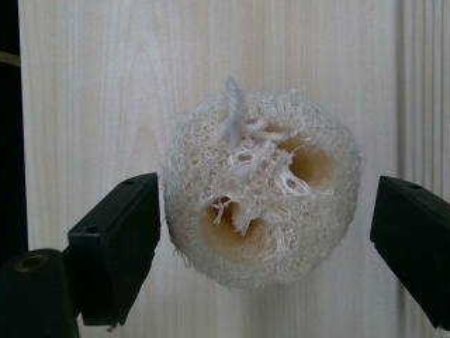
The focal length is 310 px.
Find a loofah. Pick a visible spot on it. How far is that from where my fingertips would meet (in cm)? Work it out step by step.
Where the fingertips would meet: at (259, 186), depth ≈ 11.2 cm
Loofah: at (262, 171), depth ≈ 8.9 cm
Ahead = object depth − fingertip depth = 8.9 − 11.2 = -2.3 cm
Right of the fingertips ≈ -0.1 cm
Down from the fingertips ≈ -0.6 cm
Total distance = √(ahead² + right² + down²) = √((-2.3)² + (-0.1)² + (-0.6)²) = 2.4 cm
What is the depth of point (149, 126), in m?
0.169
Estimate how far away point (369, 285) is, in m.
0.167
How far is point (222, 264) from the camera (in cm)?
9.1
